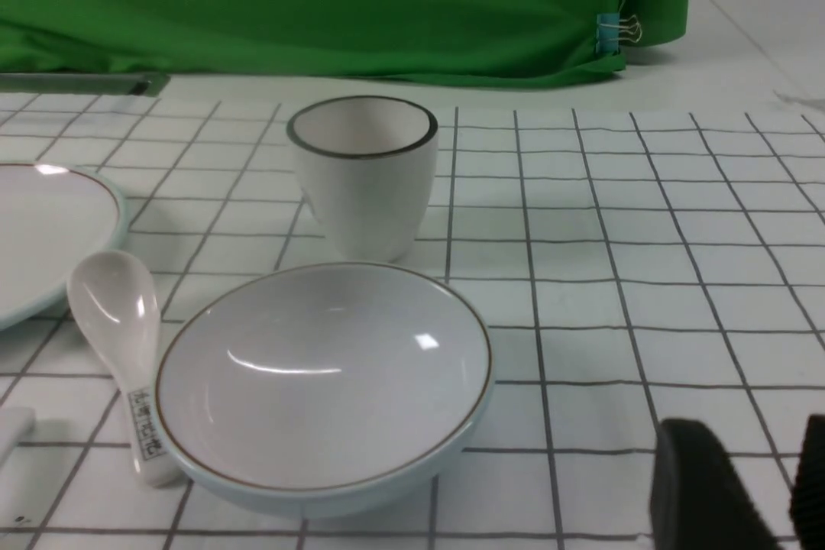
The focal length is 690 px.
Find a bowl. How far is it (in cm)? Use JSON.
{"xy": [324, 383], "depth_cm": 32.3}
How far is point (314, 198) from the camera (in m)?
0.365
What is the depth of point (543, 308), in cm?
37.4
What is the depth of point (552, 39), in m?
0.608
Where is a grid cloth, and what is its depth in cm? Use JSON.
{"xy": [711, 262], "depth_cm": 41.4}
